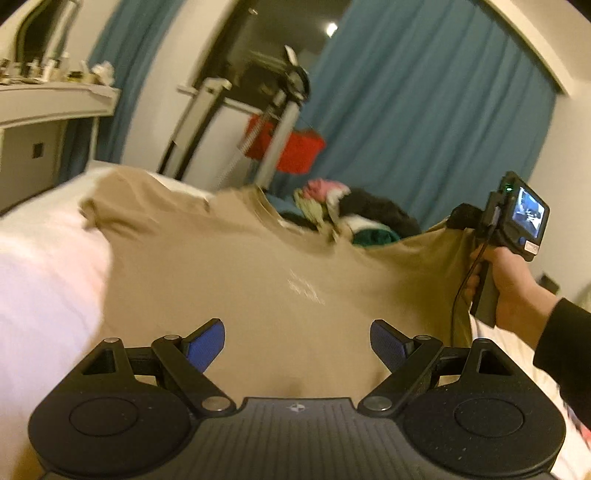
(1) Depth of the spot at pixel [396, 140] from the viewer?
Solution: 1.43 meters.
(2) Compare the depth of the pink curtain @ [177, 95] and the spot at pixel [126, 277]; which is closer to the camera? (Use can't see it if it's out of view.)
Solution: can't see it
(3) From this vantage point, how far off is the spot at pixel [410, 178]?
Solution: 1.51 meters.
